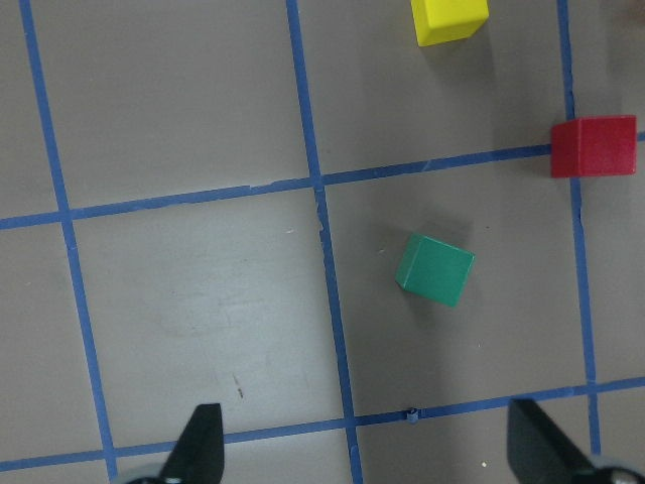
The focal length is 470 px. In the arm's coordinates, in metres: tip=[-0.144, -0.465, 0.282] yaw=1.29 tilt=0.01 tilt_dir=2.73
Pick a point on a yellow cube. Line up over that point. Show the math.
Yellow cube: pixel (441, 20)
Going straight down, the gripper lands at: (338, 275)
Error right in the image ~ 0.085 m
Error up in the image ~ 0.216 m
Image right, in the arm's axes = (cos(yaw), sin(yaw)) = (cos(1.29), sin(1.29)) = (0.277, 0.961)
Image up, in the arm's axes = (-sin(yaw), cos(yaw)) = (-0.961, 0.277)
Move = error right * image right + error up * image up = 0.085 * (0.277, 0.961) + 0.216 * (-0.961, 0.277) = (-0.184, 0.142) m
Target = tip + move = (-0.144, -0.465) + (-0.184, 0.142) = (-0.328, -0.323) m
Length of the move = sqrt((-0.184)**2 + 0.142**2) = 0.232 m
Lined up before moving (within 0.02 m)? 0.232 >= 0.02, so no
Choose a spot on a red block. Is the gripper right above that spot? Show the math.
Red block: pixel (590, 146)
Going straight down, the gripper lands at: (338, 275)
Error right in the image ~ 0.210 m
Error up in the image ~ 0.114 m
Image right, in the arm's axes = (cos(yaw), sin(yaw)) = (cos(1.29), sin(1.29)) = (0.277, 0.961)
Image up, in the arm's axes = (-sin(yaw), cos(yaw)) = (-0.961, 0.277)
Move = error right * image right + error up * image up = 0.210 * (0.277, 0.961) + 0.114 * (-0.961, 0.277) = (-0.051, 0.233) m
Target = tip + move = (-0.144, -0.465) + (-0.051, 0.233) = (-0.195, -0.232) m
Length of the move = sqrt((-0.051)**2 + 0.233**2) = 0.239 m
Lined up (within 0.02 m)? 0.239 >= 0.02, so no
